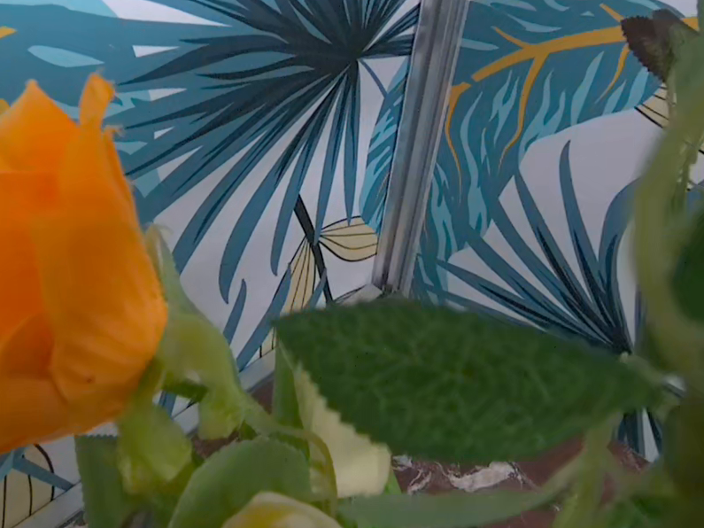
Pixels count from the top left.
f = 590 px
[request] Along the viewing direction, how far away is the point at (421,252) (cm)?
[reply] 74.2cm
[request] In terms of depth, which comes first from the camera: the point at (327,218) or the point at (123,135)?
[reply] the point at (123,135)
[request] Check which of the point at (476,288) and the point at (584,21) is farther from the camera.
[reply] the point at (476,288)
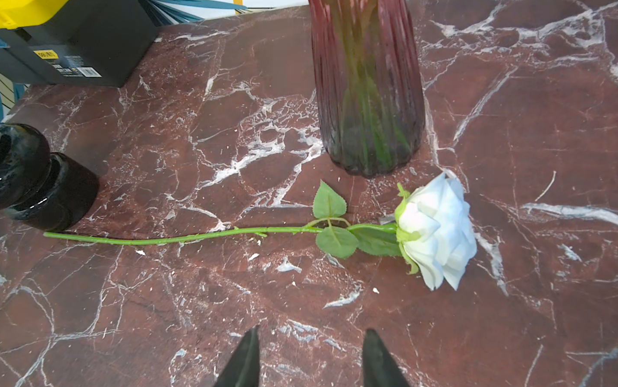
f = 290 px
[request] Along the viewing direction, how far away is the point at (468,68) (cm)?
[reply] 33.3cm
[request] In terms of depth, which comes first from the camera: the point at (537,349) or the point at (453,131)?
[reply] the point at (537,349)
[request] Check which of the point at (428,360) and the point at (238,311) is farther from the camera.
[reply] the point at (238,311)
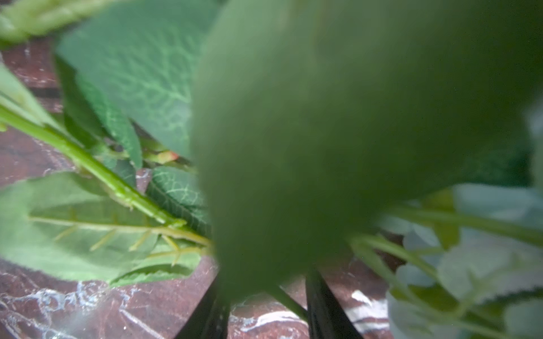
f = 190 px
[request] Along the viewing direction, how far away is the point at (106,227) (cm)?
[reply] 7.5cm
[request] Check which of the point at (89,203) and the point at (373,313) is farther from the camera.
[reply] the point at (373,313)
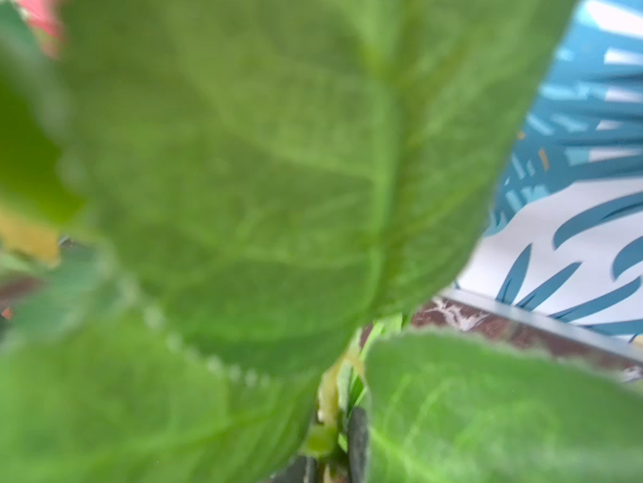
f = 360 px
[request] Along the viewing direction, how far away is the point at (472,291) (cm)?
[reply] 54.3cm
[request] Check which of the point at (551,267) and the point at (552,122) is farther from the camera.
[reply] the point at (551,267)
